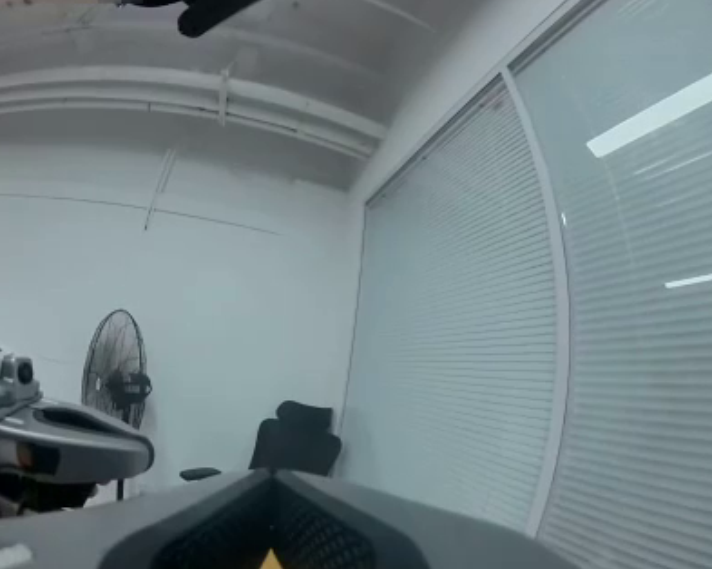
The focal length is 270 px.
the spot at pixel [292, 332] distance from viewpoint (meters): 1.70
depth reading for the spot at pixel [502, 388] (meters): 0.74
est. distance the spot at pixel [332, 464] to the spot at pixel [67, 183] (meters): 2.53
